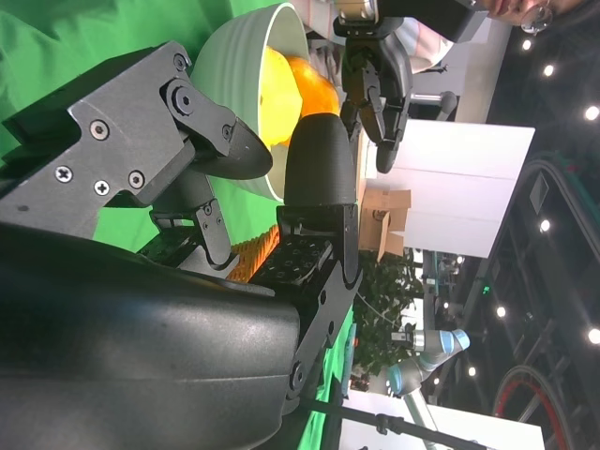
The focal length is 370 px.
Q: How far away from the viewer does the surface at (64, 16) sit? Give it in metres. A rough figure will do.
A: 0.22 m
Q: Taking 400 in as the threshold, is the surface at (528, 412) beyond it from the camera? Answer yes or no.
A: No
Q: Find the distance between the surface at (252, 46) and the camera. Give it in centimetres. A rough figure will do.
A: 29 cm
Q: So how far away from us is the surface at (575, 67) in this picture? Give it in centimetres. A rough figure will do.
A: 392 cm
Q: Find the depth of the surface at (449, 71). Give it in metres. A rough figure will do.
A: 4.47 m
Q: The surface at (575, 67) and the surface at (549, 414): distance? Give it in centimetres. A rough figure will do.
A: 368 cm
